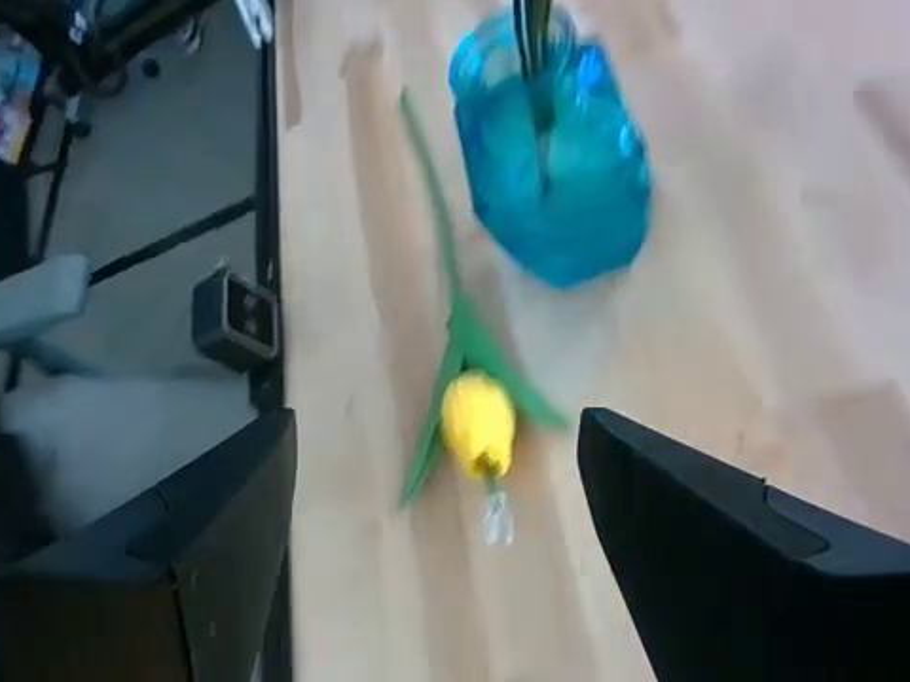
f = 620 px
With 100 mm more along my pointing direction, would I still be short of the yellow tulip seen at x=476, y=421? Reply YES or NO.
YES
How far left or right should I steer the arm to line up with the yellow tulip seen at x=476, y=421?
right by 24 mm
